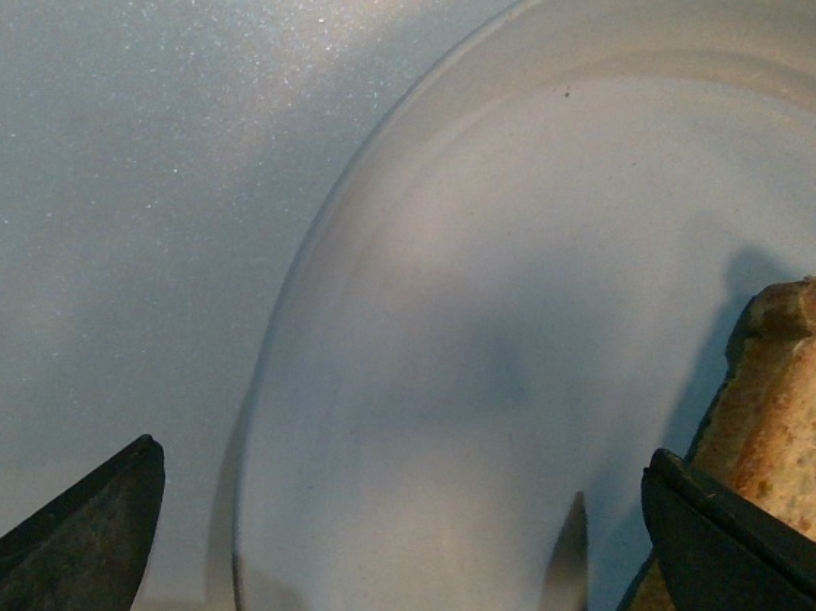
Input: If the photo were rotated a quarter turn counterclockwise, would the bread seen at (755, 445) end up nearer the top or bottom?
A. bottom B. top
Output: B
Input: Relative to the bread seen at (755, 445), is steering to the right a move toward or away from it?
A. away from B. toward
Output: B
